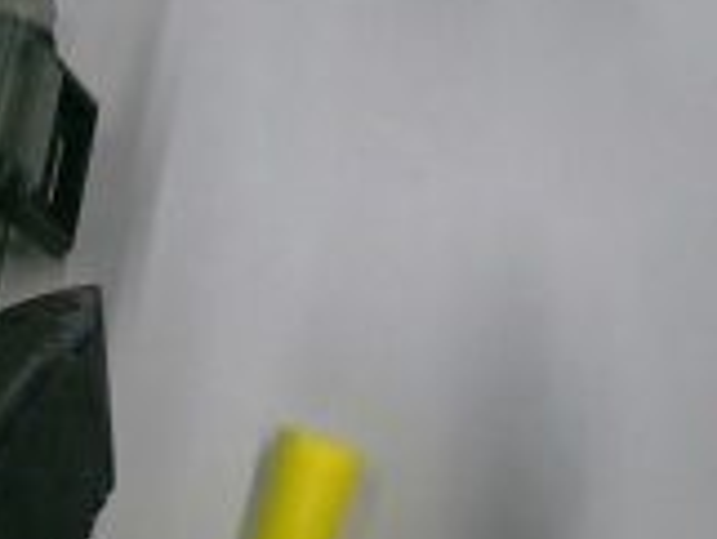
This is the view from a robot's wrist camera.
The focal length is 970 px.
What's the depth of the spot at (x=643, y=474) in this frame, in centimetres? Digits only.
14.4
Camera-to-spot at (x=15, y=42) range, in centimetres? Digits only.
13.3
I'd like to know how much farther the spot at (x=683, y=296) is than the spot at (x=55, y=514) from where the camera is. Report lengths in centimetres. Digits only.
7.1
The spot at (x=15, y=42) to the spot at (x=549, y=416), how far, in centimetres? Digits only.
9.4
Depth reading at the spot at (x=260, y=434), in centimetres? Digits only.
14.6
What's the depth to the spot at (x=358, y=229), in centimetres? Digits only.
15.9
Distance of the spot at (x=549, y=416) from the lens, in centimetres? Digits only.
14.7
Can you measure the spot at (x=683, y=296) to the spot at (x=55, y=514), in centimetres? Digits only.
10.7
